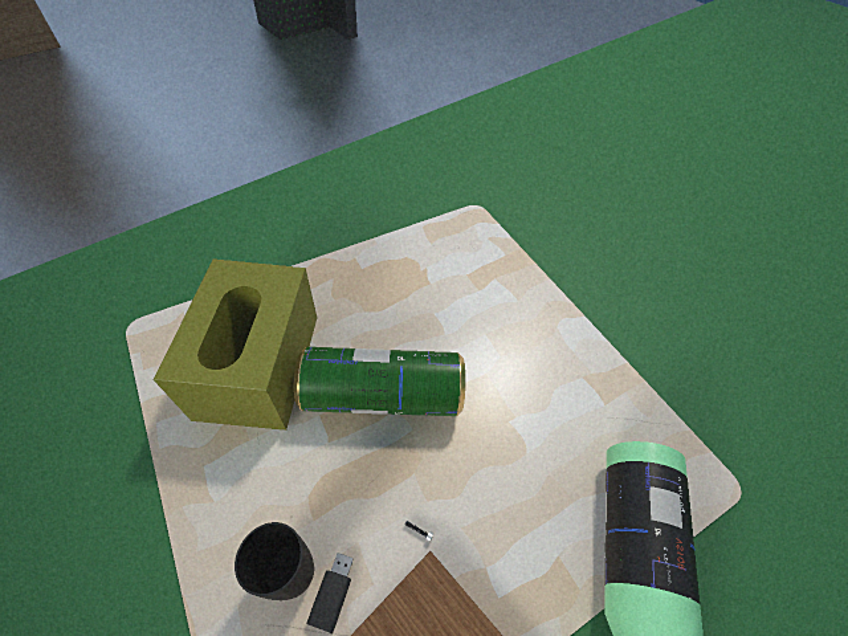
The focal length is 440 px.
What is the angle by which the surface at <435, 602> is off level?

0 deg

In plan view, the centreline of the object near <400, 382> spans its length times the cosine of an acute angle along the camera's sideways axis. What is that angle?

1 deg

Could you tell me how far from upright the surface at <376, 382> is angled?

60 deg

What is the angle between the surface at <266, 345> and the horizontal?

0 deg

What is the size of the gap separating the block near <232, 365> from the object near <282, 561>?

3.4 inches

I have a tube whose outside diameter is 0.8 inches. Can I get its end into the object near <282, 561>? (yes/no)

Yes

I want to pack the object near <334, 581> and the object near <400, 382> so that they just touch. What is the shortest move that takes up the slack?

3.9 inches

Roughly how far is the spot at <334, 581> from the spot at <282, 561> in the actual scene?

1.6 inches

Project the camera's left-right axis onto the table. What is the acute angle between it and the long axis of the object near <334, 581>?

74 deg

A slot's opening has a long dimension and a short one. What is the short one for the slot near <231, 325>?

1.2 inches

